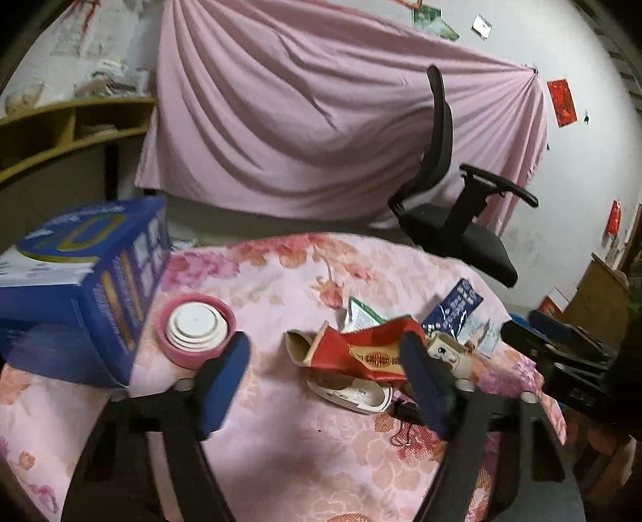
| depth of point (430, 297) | 29 cm |
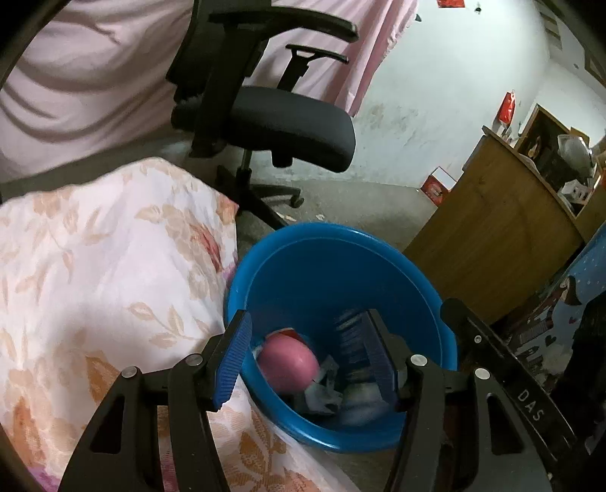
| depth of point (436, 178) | 180 cm |
